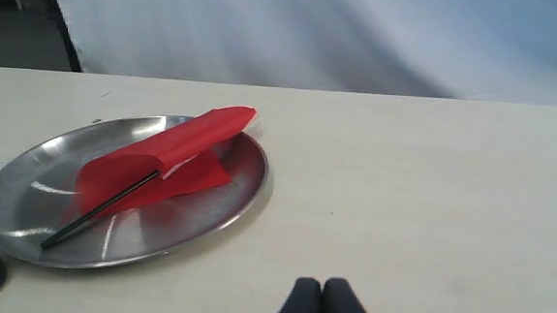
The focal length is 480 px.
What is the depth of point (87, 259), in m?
0.394
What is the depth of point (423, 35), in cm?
110.2
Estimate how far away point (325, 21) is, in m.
1.116
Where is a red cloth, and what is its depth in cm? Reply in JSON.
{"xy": [179, 153], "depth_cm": 47.3}
